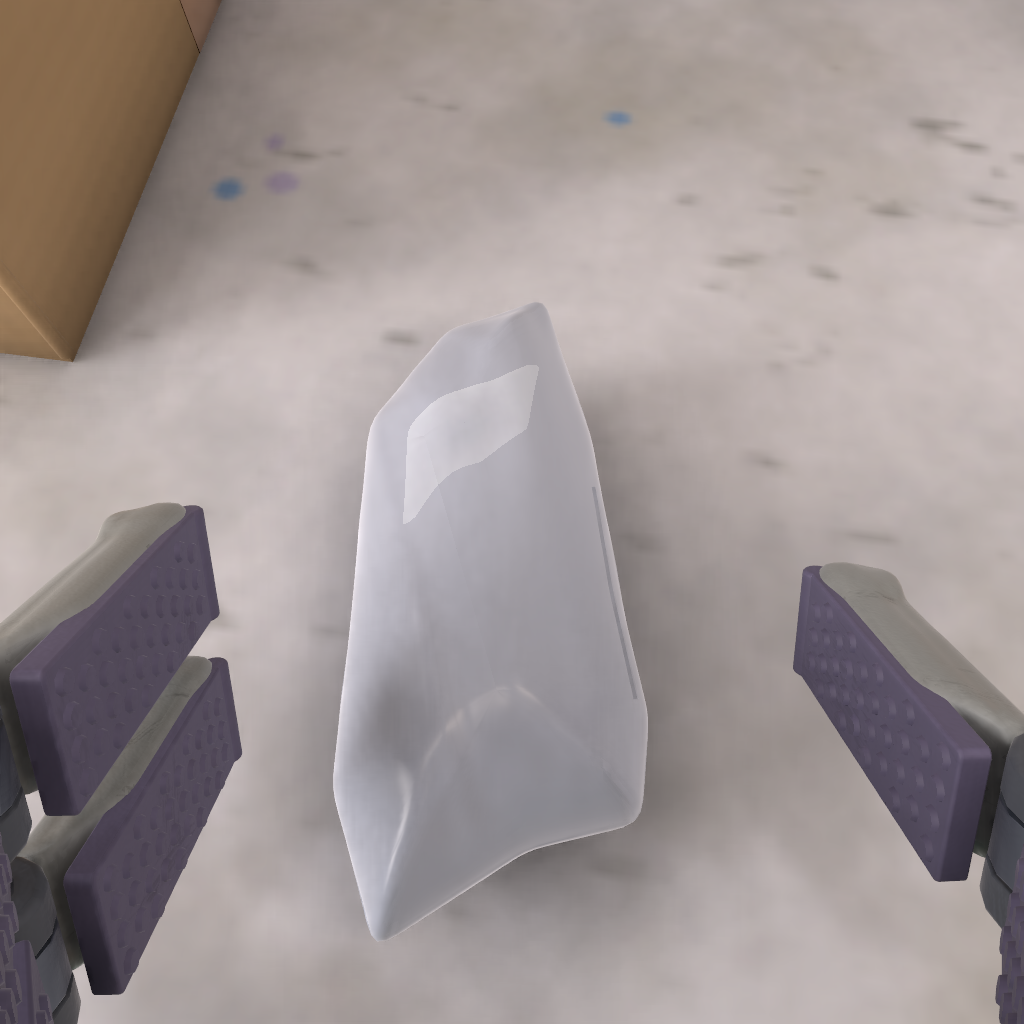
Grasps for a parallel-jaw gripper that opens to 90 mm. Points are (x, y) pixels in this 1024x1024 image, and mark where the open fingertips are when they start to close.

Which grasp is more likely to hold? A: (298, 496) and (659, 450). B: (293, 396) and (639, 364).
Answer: A

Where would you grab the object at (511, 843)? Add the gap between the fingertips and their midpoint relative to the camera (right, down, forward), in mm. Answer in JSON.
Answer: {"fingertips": [[298, 617], [661, 563]], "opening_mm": 79, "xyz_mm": [-6, 17, 192]}

